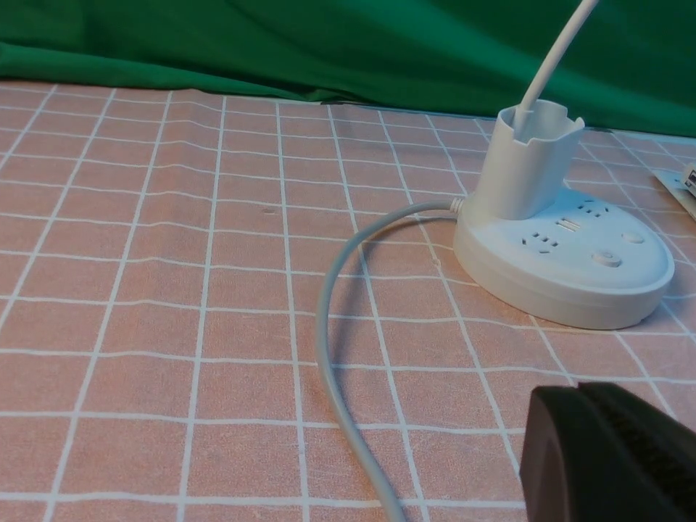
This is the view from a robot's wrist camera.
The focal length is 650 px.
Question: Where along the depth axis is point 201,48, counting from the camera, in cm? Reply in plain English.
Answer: Somewhere near 61.8 centimetres.

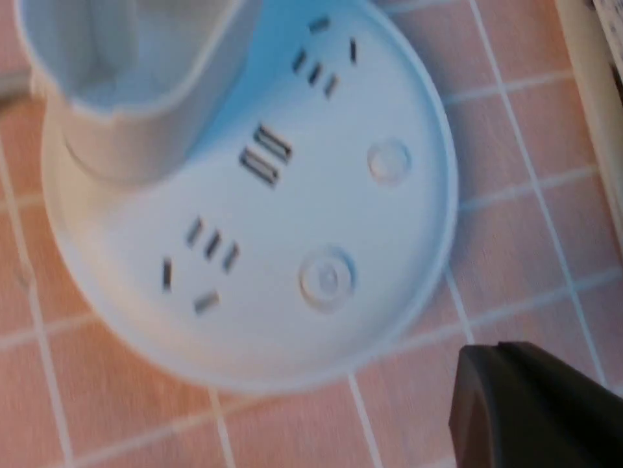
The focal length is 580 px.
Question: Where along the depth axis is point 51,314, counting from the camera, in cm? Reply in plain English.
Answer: Somewhere near 20.9 centimetres.

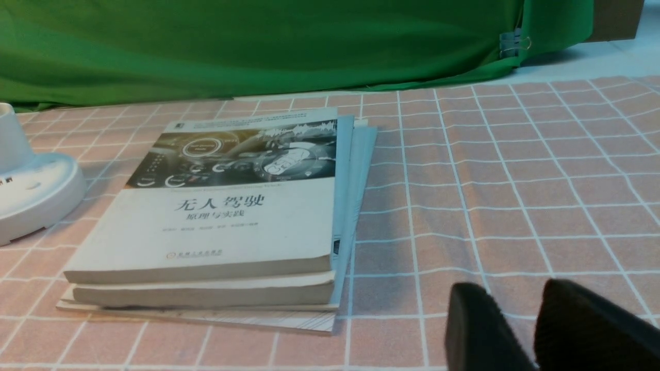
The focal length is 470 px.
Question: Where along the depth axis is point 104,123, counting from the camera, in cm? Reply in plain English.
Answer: Somewhere near 62.8 centimetres.

